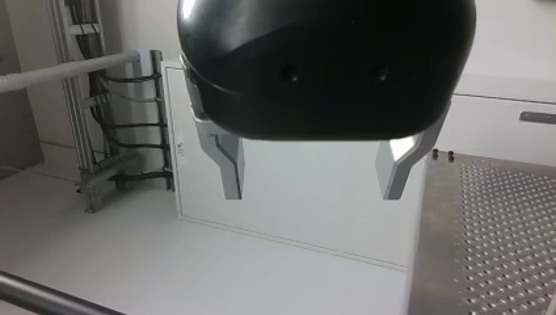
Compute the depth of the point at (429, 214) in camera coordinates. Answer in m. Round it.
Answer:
0.59 metres
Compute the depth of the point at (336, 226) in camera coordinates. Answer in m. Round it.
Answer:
1.53 metres
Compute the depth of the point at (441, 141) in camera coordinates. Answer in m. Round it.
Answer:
1.26 metres
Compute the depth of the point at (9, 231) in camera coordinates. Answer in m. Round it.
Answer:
1.70 metres
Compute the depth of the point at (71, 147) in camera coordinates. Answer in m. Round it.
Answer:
2.21 metres
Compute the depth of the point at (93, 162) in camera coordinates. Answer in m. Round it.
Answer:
1.82 metres
